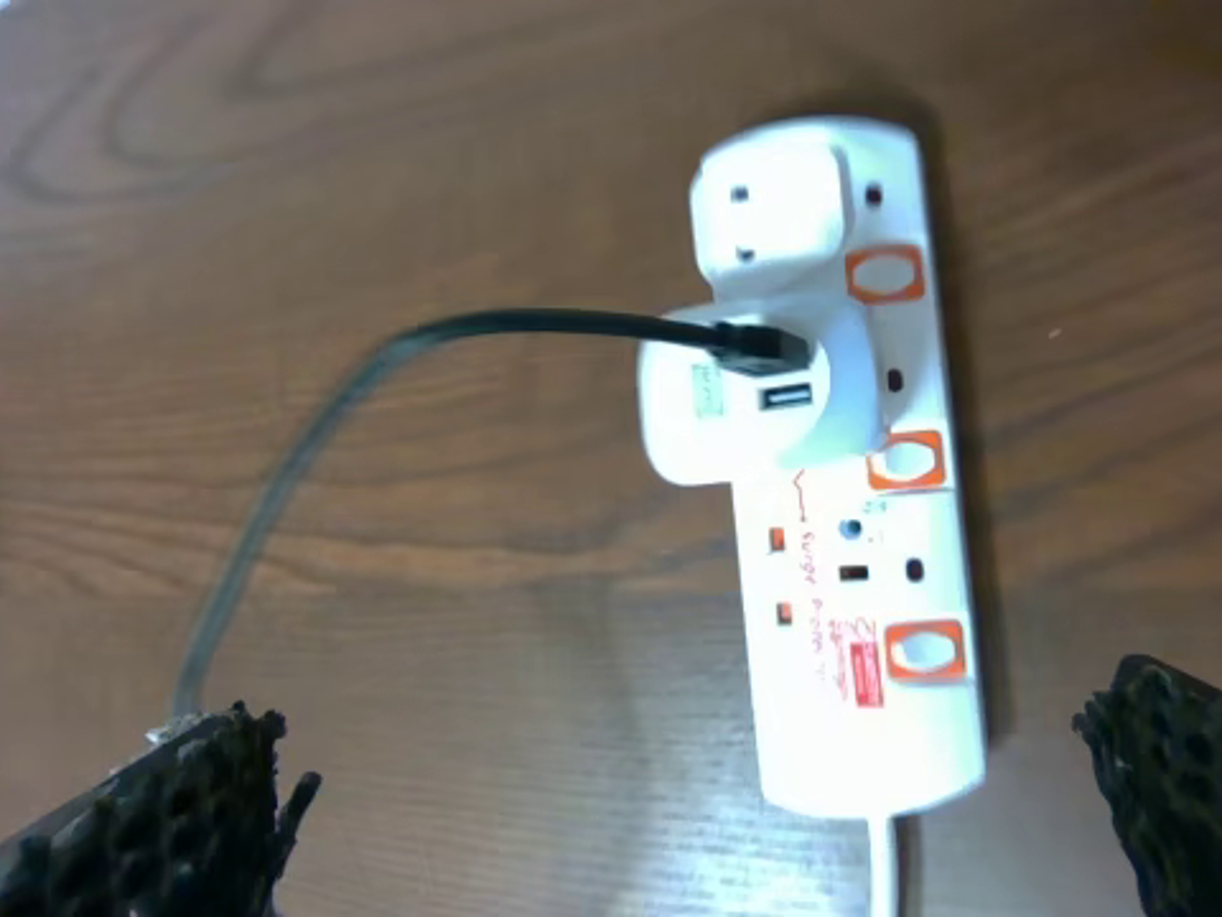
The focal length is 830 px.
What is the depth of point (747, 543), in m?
0.256
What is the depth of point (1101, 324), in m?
0.236
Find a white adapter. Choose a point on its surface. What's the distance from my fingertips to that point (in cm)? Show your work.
Where the fingertips would meet: pixel (652, 758), depth ≈ 9.5 cm
White adapter: pixel (828, 436), depth ≈ 21.4 cm
Forward = object depth − fingertip depth = 21.4 − 9.5 = 11.9 cm
Right of the fingertips ≈ 4.5 cm
Down from the fingertips ≈ -3.9 cm
Total distance = √(forward² + right² + down²) = √(11.9² + 4.5² + (-3.9)²) = 13.3 cm
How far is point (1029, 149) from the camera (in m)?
0.245
